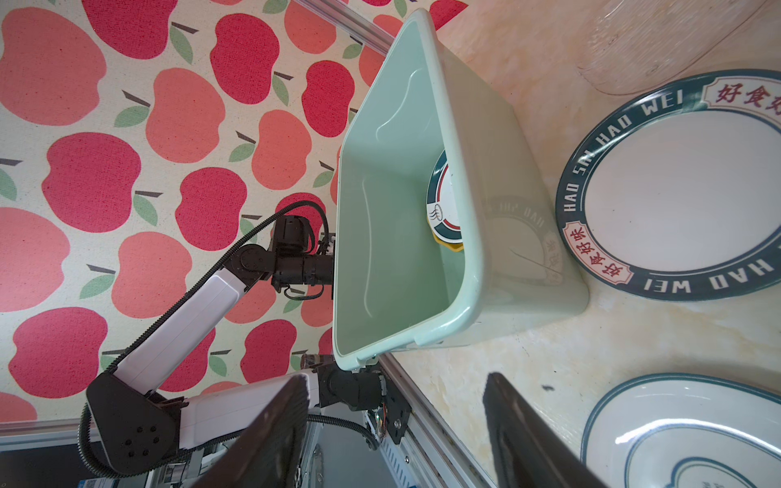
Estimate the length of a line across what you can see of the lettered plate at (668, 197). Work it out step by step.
Real span ≈ 17.8 cm
Edges: (668, 83), (668, 300)
Apparent span = 300 - 83 = 217 px
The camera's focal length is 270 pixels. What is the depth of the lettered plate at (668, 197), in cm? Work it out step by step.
Distance from the camera = focal length · real span / apparent span = 270 · 17.8 / 217 = 22.1 cm
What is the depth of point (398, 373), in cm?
53.1
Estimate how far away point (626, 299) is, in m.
0.253
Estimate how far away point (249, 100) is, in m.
0.654
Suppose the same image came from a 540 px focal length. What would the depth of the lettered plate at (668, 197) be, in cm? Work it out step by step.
Distance from the camera = focal length · real span / apparent span = 540 · 17.8 / 217 = 44.3 cm
